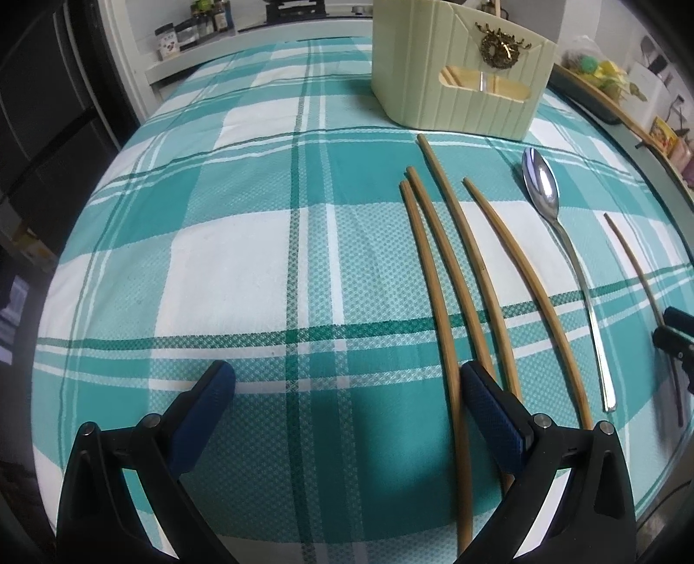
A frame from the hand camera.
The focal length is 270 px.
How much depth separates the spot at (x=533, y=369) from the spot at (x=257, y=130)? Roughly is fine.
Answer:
The spot at (x=257, y=130) is 10 cm farther back.
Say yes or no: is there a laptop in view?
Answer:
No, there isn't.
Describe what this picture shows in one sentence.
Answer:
Several thin wooden sticks and a metal spoon lie on a teal and white checked tablecloth, in front of a cream ribbed holder with an ornate emblem.
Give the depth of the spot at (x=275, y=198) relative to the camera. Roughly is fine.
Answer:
16 cm or so.
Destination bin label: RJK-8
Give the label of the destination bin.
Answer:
RJK-8
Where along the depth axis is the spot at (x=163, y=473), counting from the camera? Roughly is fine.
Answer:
4 cm.
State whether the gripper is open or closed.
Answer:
Open.
